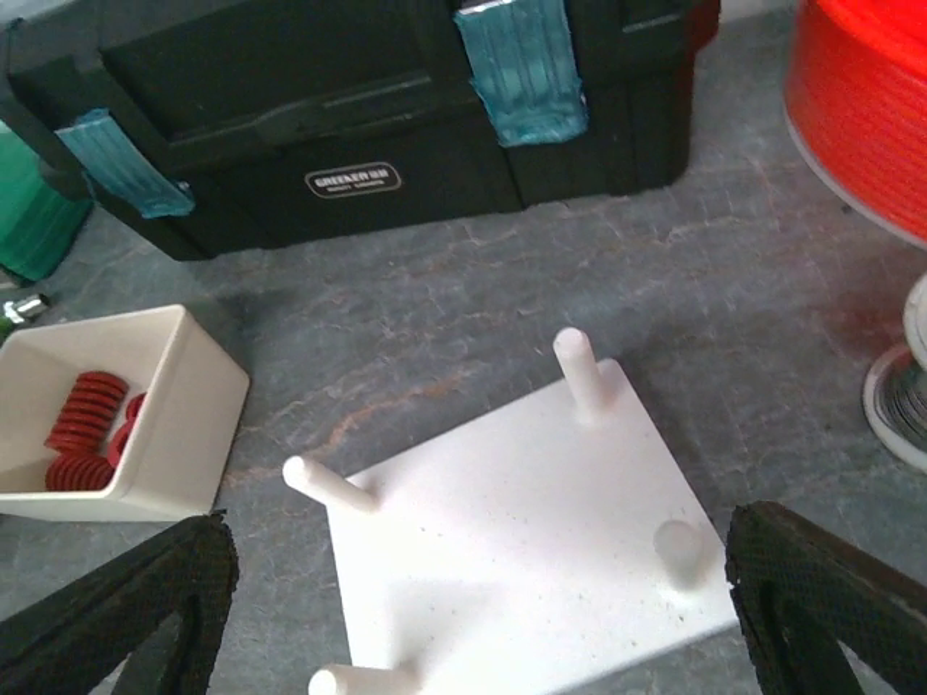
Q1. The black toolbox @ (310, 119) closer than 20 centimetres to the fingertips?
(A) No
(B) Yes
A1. (A)

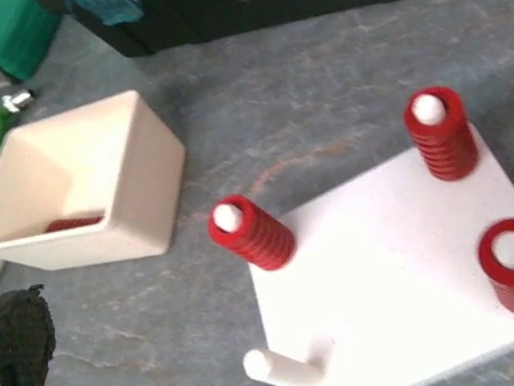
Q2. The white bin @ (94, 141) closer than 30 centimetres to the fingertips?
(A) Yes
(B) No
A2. (B)

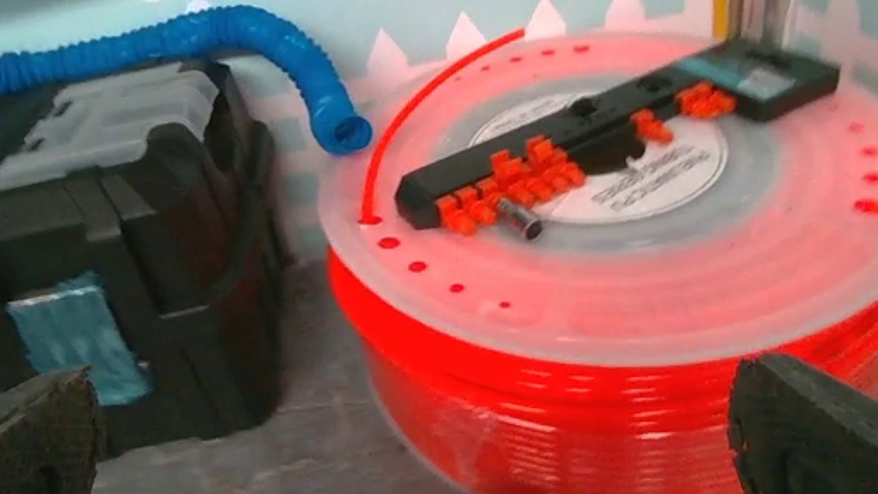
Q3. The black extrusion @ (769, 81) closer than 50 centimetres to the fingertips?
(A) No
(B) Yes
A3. (B)

